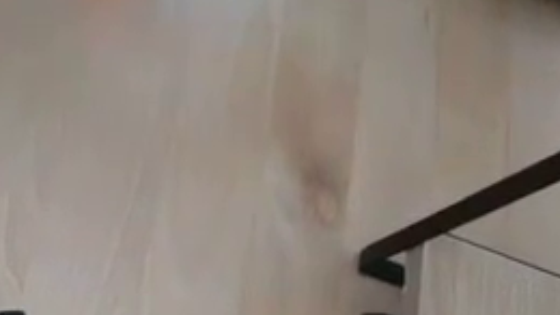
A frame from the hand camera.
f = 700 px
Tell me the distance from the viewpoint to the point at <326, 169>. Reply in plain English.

The point at <326, 169> sits 357 millimetres from the camera.

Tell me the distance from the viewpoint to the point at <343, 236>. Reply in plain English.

The point at <343, 236> sits 345 millimetres from the camera.

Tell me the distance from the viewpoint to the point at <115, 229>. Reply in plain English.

The point at <115, 229> sits 291 millimetres from the camera.

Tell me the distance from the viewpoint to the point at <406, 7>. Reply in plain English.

The point at <406, 7> sits 431 millimetres from the camera.

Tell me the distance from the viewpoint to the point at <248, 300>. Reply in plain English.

The point at <248, 300> sits 307 millimetres from the camera.

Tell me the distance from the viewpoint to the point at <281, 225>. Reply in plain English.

The point at <281, 225> sits 332 millimetres from the camera.

